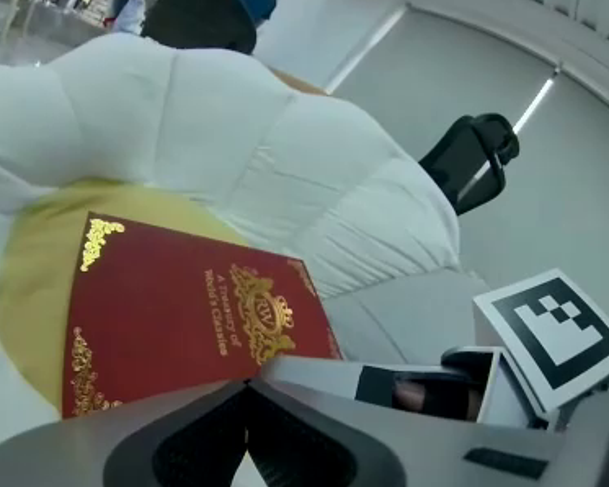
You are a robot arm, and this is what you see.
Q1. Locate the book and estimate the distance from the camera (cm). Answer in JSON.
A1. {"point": [183, 317], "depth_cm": 16.8}

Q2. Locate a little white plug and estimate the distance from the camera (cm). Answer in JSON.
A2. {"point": null, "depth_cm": null}

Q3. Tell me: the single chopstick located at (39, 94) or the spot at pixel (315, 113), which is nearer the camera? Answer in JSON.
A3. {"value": null}

